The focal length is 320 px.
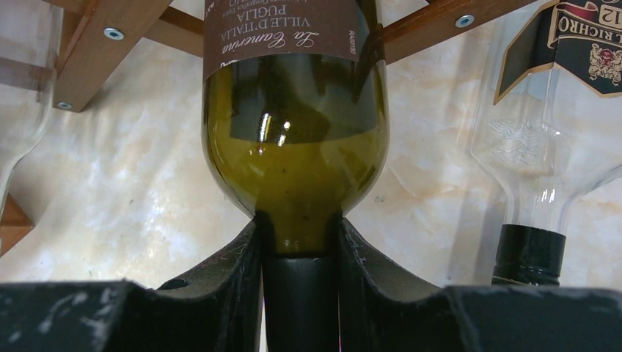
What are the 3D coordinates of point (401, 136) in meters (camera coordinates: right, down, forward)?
(0.062, -0.028, 0.217)

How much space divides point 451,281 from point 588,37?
5.97 inches

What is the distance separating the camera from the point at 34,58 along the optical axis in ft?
0.503

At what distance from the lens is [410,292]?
66 millimetres

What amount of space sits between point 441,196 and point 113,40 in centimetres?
20.3

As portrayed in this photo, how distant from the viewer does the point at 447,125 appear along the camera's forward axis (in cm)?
21.8

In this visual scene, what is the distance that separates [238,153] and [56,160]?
7.16 inches

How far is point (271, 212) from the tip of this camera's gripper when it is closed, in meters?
0.037

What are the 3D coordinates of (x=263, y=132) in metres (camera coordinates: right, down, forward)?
(-0.016, -0.015, 0.104)

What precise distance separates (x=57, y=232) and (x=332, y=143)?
0.676ft

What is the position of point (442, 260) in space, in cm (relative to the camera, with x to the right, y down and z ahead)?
(8.4, 5.3, 20.3)

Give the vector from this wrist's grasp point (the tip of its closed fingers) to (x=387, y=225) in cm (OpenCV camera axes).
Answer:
(5.4, 1.0, 5.8)

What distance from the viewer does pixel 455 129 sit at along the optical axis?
21.8 centimetres

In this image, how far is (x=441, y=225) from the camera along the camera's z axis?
20.7cm

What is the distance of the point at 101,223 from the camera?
0.679 feet

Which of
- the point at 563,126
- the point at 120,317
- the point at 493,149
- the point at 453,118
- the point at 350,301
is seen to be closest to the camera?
the point at 120,317

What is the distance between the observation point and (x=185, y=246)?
205 millimetres

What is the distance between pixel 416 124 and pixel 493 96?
0.048 meters

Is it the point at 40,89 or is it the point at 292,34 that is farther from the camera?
the point at 40,89

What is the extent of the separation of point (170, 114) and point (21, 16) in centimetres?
8.7

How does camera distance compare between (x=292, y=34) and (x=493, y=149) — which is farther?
(x=493, y=149)

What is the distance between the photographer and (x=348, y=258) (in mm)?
98

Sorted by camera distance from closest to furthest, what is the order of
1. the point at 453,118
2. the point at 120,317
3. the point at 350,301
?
the point at 120,317, the point at 350,301, the point at 453,118

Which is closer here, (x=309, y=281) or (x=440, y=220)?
(x=309, y=281)

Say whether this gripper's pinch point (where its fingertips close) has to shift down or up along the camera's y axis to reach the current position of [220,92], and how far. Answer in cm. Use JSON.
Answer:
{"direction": "up", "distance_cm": 5.0}

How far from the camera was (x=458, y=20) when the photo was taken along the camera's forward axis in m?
0.136

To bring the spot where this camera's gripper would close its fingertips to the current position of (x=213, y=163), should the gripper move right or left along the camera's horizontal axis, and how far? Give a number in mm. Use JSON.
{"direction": "left", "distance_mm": 33}
